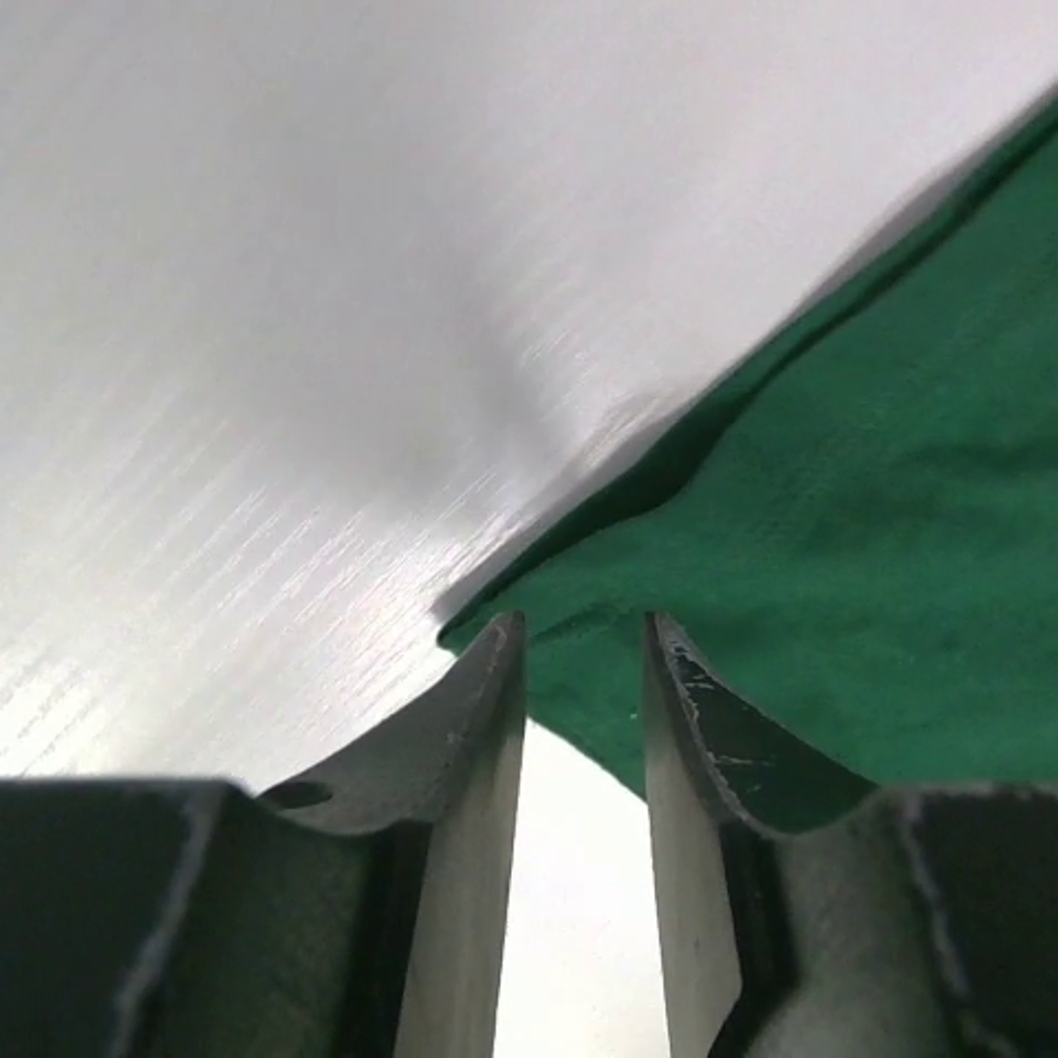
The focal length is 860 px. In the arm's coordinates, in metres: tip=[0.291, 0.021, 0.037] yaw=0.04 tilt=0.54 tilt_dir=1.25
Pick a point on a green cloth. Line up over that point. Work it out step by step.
Green cloth: pixel (968, 530)
Going straight down, the gripper lands at: (544, 572)
Gap right in the image ≈ 0.095 m
Gap up in the image ≈ 0.002 m
Image right, in the arm's axes = (cos(yaw), sin(yaw)) = (cos(0.04), sin(0.04)) = (0.999, 0.040)
Image up, in the arm's axes = (-sin(yaw), cos(yaw)) = (-0.040, 0.999)
Move = gap right · image right + gap up · image up = 0.095 · (0.999, 0.040) + 0.002 · (-0.040, 0.999) = (0.095, 0.006) m
Goal = tip + move = (0.291, 0.021) + (0.095, 0.006) = (0.386, 0.027) m
Distance to move = √(0.095² + 0.006²) = 0.095 m
Lined up to begin with (within 0.02 m)? 0.095 ≥ 0.02, so no
